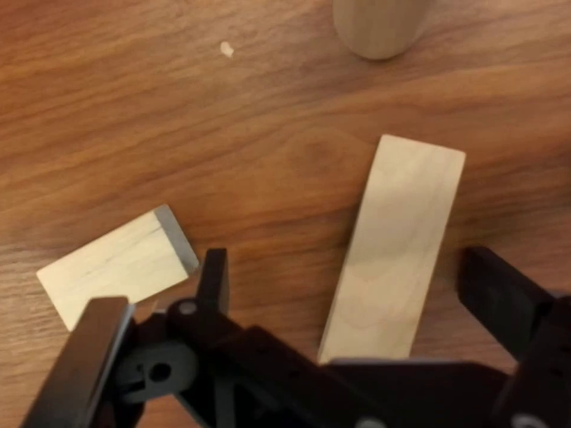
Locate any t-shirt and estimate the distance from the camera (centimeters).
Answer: I can't tell, because I don't see any t-shirt.
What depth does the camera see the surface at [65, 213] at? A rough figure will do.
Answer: 19 centimetres
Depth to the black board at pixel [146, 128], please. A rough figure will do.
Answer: The camera can't see the black board from here.
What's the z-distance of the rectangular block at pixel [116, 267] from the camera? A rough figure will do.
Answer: 17 centimetres
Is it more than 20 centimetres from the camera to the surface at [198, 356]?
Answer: no
